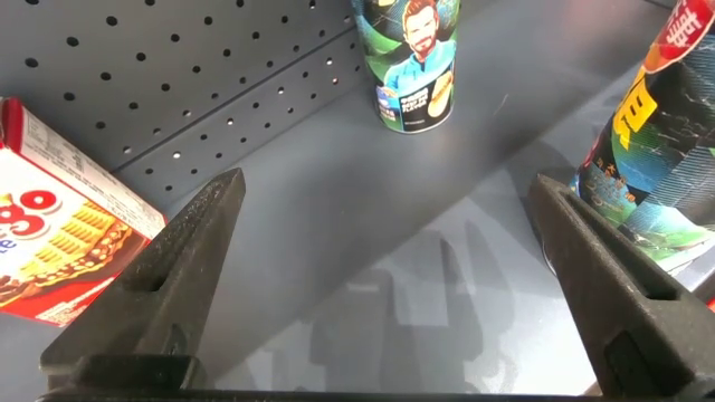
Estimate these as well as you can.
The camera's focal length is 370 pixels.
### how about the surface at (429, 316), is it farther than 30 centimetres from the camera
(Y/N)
N

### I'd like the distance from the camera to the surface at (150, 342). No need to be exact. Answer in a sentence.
It's 7 centimetres away.

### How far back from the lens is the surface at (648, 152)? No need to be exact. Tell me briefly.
Looks like 15 centimetres.

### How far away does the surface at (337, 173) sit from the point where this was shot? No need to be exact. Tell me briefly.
Approximately 31 centimetres.

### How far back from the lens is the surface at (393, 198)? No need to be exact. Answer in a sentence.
It's roughly 29 centimetres from the lens.

